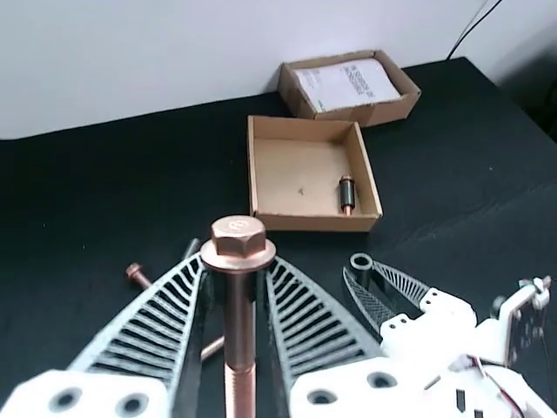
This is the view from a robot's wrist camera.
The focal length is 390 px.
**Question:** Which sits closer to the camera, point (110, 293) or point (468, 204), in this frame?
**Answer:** point (110, 293)

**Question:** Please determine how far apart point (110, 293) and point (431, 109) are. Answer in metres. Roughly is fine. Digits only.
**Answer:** 0.66

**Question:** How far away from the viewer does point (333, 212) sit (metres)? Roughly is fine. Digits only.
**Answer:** 0.57

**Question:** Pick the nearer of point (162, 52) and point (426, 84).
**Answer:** point (162, 52)

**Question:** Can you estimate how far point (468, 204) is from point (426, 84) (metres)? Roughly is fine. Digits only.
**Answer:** 0.33

